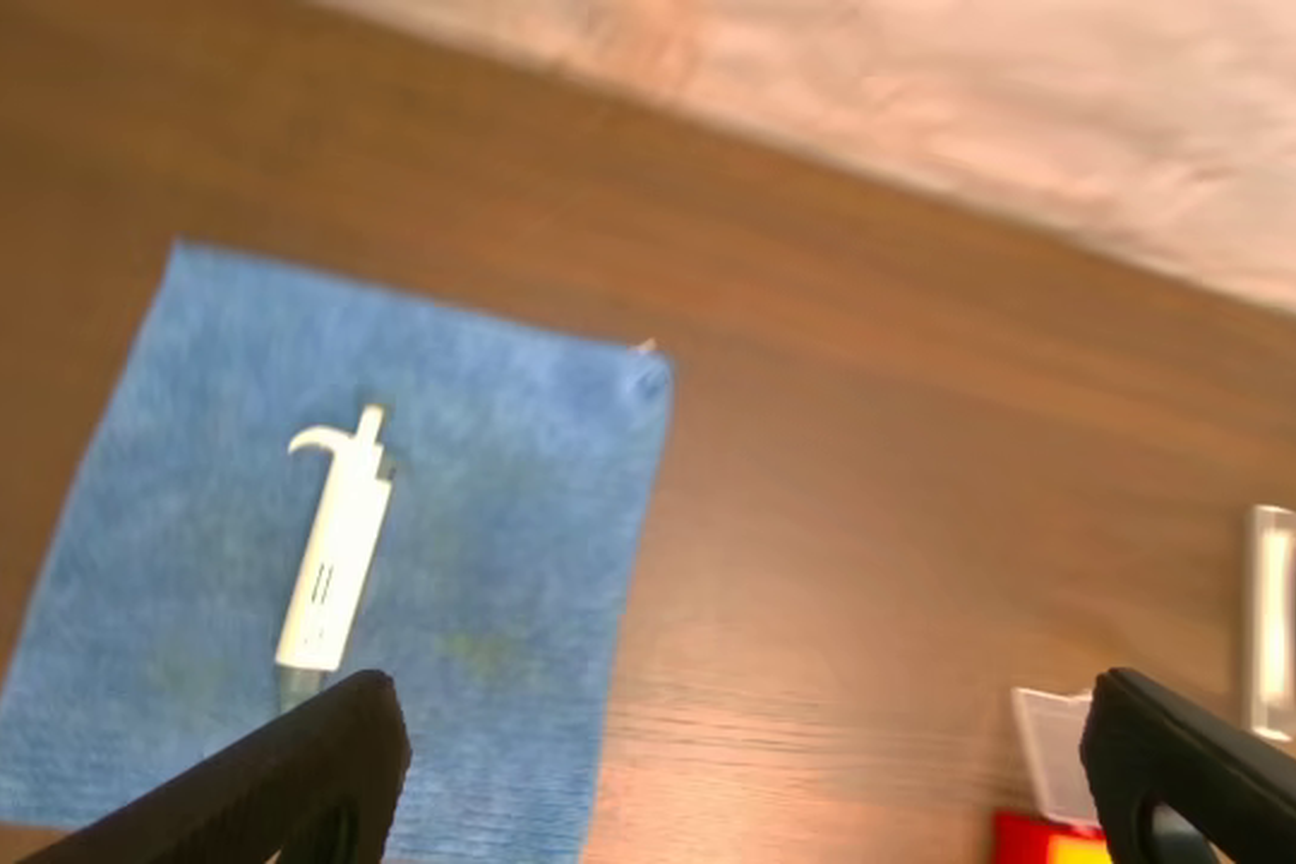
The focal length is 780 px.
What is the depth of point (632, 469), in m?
0.475
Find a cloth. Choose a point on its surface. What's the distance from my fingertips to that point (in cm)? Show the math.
Where the fingertips would meet: at (727, 723), depth ≈ 9.6 cm
Cloth: at (526, 423), depth ≈ 46.2 cm
Ahead = object depth - fingertip depth = 46.2 - 9.6 = 36.6 cm
Right of the fingertips ≈ -11.8 cm
Down from the fingertips ≈ -4.3 cm
Total distance = √(ahead² + right² + down²) = √(36.6² + (-11.8)² + (-4.3)²) = 38.7 cm
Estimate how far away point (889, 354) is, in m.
0.546
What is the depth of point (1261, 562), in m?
0.587
